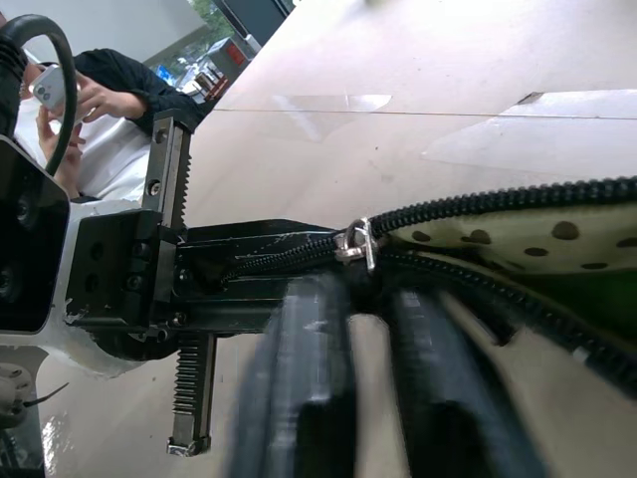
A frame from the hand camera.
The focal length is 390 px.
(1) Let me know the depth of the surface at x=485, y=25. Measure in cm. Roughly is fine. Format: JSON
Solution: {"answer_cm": 27}
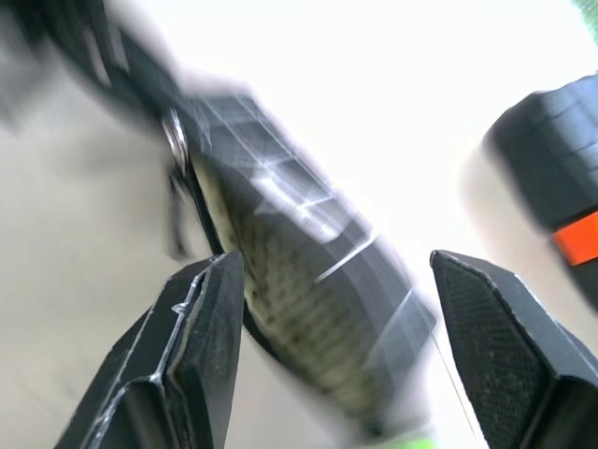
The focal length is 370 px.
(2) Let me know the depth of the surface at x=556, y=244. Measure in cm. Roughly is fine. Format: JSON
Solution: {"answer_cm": 29}
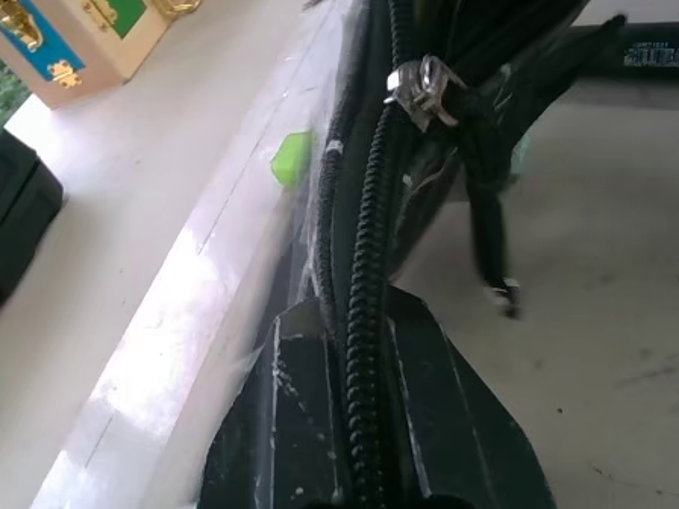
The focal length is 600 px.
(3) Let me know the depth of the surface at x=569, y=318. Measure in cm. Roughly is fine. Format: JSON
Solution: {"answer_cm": 16}
